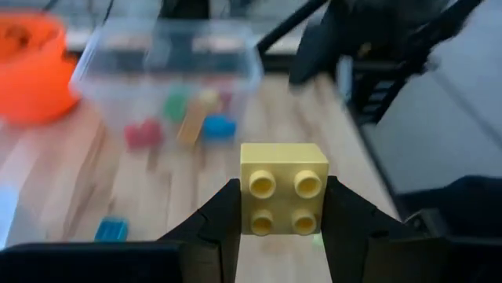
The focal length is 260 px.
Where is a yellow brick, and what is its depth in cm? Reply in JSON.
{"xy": [283, 167], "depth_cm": 9.2}
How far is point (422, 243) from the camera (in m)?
0.044
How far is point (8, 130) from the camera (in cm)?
44.8
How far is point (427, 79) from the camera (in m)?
2.368
